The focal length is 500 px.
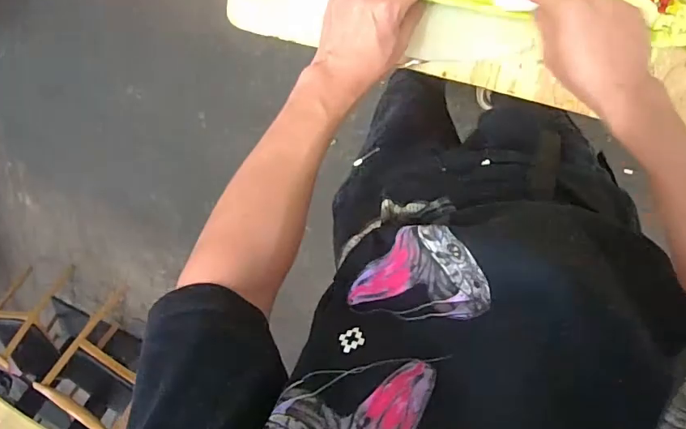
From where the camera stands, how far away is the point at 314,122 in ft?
1.399

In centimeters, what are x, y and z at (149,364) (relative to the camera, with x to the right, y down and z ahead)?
(-13.1, 10.4, 30.8)

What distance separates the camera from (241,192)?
394 mm

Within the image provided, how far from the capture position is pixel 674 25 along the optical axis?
1.460 ft

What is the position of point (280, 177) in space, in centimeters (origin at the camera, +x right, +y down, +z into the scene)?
(-5.0, -2.9, 39.8)

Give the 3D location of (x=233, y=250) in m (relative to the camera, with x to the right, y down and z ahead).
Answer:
(-0.081, 0.028, 0.360)

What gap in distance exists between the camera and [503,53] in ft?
1.742

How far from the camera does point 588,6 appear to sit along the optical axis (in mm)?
328

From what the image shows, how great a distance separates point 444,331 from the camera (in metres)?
0.342

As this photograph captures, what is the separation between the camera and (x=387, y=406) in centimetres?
28.2

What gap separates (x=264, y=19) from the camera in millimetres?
579

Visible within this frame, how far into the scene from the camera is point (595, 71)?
33.1 cm
